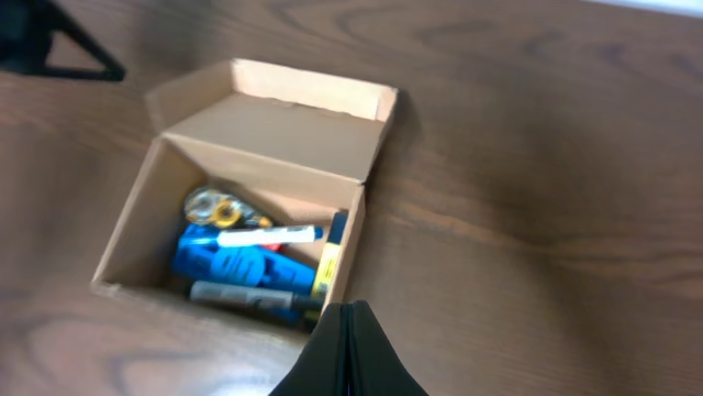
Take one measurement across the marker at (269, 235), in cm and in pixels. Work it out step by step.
Real size ≈ 14.8 cm
Edges: (179, 241), (321, 233)
Apparent size = sqrt((321 - 179)^2 + (241 - 233)^2) = 142 px
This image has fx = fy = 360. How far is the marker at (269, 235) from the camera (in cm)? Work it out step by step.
Depth = focal length * real size / apparent size = 360 * 14.8 / 142 = 37.5 cm
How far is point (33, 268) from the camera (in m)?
0.394
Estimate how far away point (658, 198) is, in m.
0.373
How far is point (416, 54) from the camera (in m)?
0.445
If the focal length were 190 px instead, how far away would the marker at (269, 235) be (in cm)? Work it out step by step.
Depth = focal length * real size / apparent size = 190 * 14.8 / 142 = 19.8 cm
